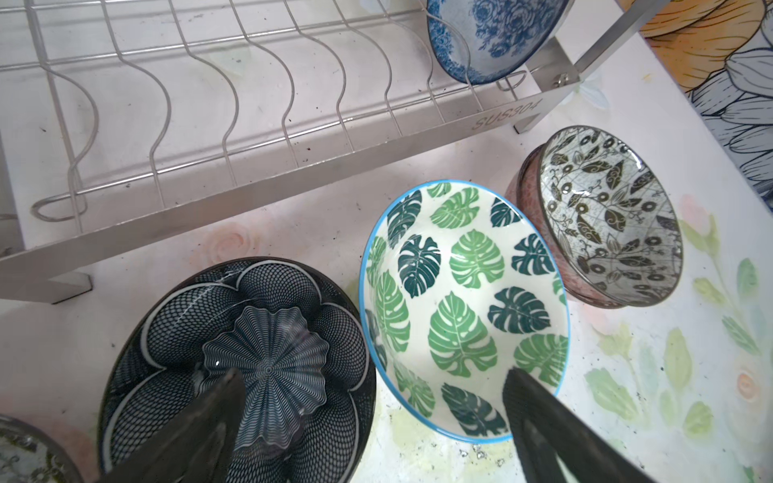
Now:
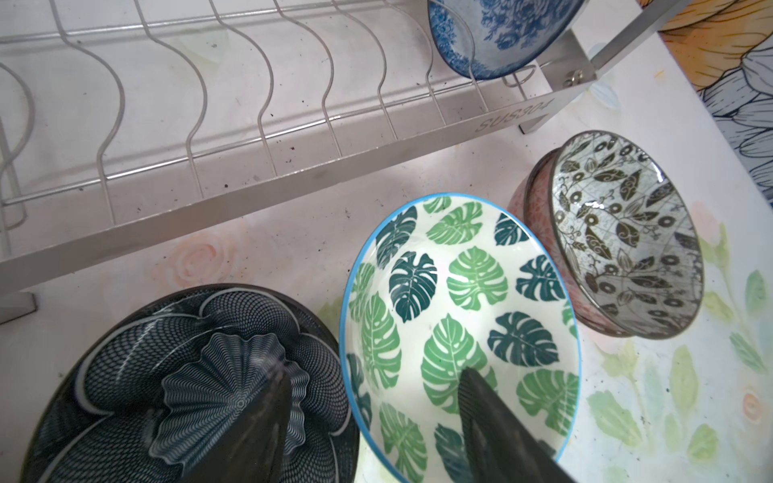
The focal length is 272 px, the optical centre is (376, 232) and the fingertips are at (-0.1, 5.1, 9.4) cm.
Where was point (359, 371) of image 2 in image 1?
[375, 327]
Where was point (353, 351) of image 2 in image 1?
[371, 309]
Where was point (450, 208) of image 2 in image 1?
[450, 193]
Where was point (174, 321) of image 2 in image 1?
[216, 291]
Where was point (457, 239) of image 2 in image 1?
[458, 223]
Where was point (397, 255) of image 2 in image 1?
[404, 237]
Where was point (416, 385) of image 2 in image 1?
[424, 352]
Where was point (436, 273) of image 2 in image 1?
[439, 255]
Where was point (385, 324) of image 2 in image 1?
[395, 299]
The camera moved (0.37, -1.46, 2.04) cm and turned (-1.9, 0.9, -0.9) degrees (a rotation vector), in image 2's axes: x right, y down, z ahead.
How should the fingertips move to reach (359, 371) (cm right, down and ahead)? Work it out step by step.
In image 1: (375, 327)
Lens distortion: small
Corrected for the turn = (375, 327) rotated by (1.9, -0.9, 0.9) degrees = (369, 317)
Parallax in y = 317 - 371 = -54 px
Pixels from centre = 317 - 232 = 85 px
Depth = (focal length * move down - pixels from centre * move ahead) / parallax = (272 * (-1.46) - 85 * 2.04) / (-54) = (-397.12 - 173.4) / (-54) = -570.52 / (-54) = 10.6 cm
Right of the camera ≈ -0.7 cm
Down from the camera ≈ 5.1 cm
From the fingertips = (right, down, depth) - fingertips = (-0.7, 5.1, 10.6) - (-0.1, 5.1, 9.4) = (-0.6, 0.0, 1.2) cm
Between the fingers? maybe
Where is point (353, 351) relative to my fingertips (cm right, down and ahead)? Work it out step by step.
In image 1: (371, 309)
Lens distortion: small
Corrected for the turn = (371, 309) rotated by (1.9, -0.9, 0.9) degrees = (366, 299)
Parallax in y = 299 - 351 = -52 px
Pixels from centre = 299 - 232 = 67 px
Depth = (focal length * move down - pixels from centre * move ahead) / parallax = (272 * (-1.46) - 67 * 2.04) / (-52) = (-397.12 - 136.68) / (-52) = -533.8 / (-52) = 10.3 cm
Right of the camera ≈ -0.9 cm
Down from the camera ≈ 4.2 cm
From the fingertips = (right, down, depth) - fingertips = (-0.9, 4.2, 10.3) - (-0.1, 5.1, 9.4) = (-0.8, -0.9, 0.9) cm
Between the fingers? maybe
